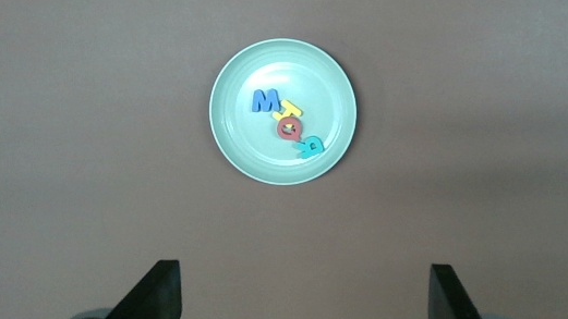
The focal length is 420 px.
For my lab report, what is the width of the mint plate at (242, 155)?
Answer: Roughly 20.0 cm.
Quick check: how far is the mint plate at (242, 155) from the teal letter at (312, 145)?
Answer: roughly 9.9 cm
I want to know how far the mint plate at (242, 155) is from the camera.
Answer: The depth is 59.2 cm.
